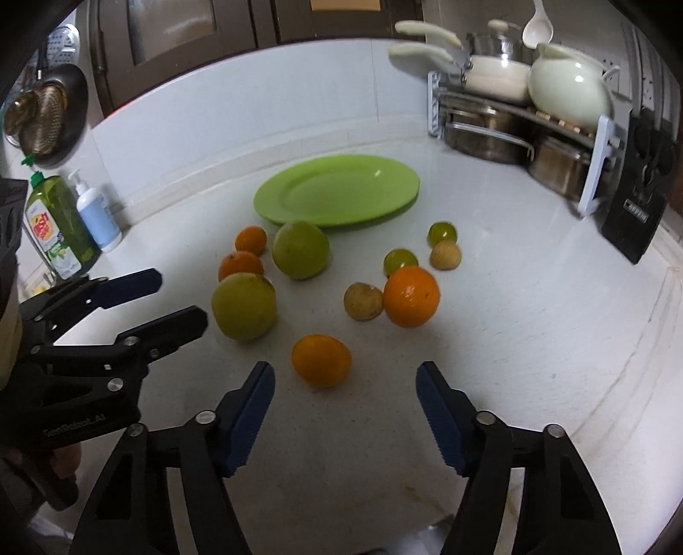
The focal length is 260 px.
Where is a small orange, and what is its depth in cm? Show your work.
Pixel: (411, 290)
Endpoints: (411, 266), (411, 327)
Size in the image = 327 - 266 = 61 px
True size ≈ 4.1 cm
Distance = focal length · true size / size in the image = 260 · 4.1 / 61 = 17.5 cm
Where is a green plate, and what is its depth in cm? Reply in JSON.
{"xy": [345, 189], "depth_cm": 34.2}
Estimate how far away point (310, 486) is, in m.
0.118
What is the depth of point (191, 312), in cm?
11.9
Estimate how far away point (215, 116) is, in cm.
36.7
